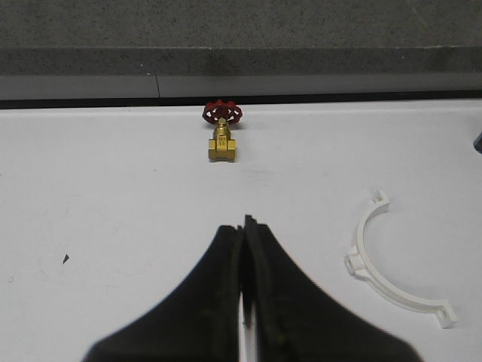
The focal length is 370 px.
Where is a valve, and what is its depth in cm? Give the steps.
Pixel: (220, 113)
Edges: (222, 101), (222, 160)
Size in the image = 160 - 101 = 59 px
Real size: about 7.4 cm
Distance from the camera = focal length * real size / size in the image = 370 * 7.4 / 59 = 46.4 cm
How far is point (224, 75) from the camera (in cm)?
48.7
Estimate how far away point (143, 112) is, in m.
0.515
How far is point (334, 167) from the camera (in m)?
0.465
